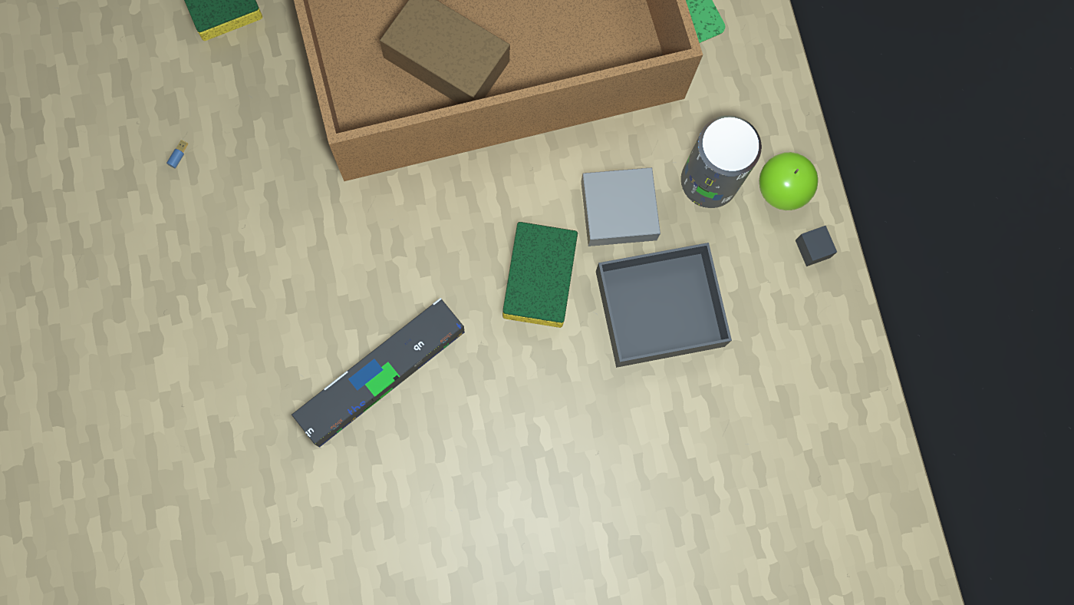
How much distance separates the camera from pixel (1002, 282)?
1.97 m
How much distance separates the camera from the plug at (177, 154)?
1.28 m
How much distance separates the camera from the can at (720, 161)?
1.18 m
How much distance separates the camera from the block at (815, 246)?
1.26 m
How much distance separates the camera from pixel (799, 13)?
2.06 m
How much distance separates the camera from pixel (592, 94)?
1.23 m
